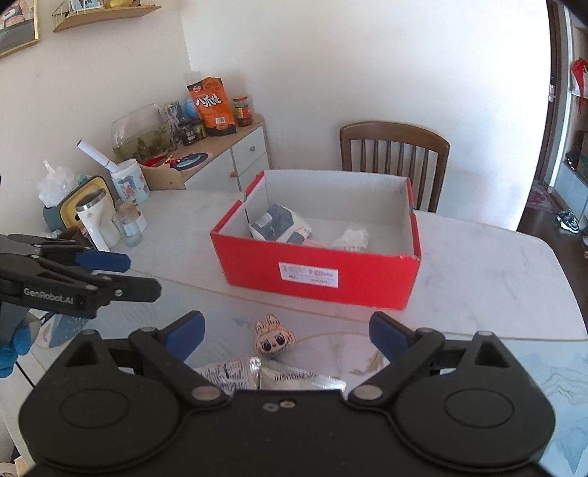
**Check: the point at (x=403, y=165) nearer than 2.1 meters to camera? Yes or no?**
Yes.

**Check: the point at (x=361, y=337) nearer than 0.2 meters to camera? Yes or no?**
No.

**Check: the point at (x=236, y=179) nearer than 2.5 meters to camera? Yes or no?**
Yes.

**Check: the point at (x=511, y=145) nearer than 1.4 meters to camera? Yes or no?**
Yes.

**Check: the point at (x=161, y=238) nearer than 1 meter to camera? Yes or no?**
Yes.

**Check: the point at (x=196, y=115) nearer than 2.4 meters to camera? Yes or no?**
Yes.

